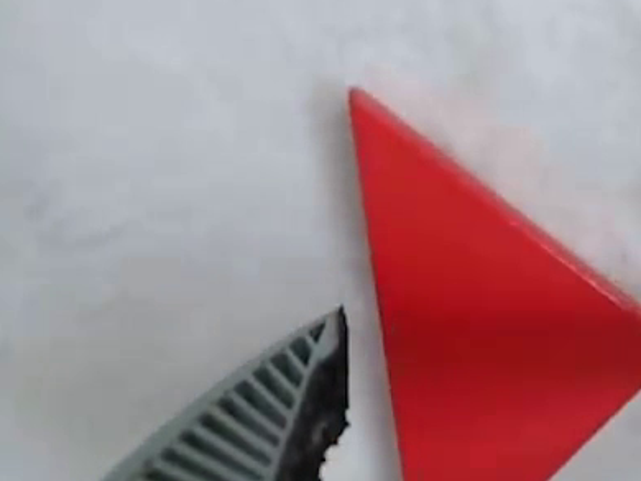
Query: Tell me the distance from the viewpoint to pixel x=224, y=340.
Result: The depth is 13.7 centimeters.
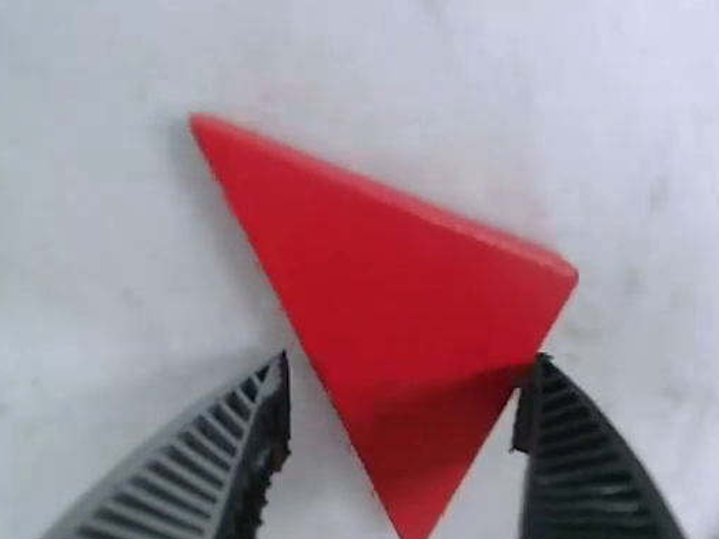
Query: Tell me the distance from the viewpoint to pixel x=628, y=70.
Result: The depth is 10.4 centimeters.
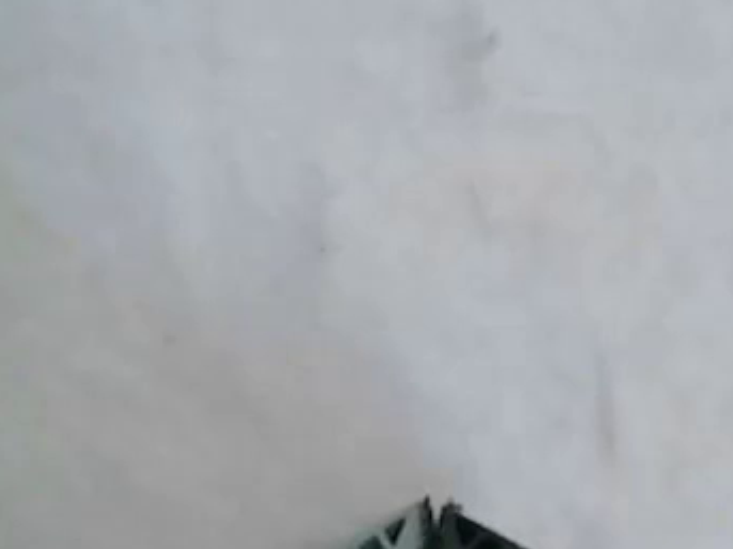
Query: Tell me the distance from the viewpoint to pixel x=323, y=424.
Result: The depth is 12.6 centimeters.
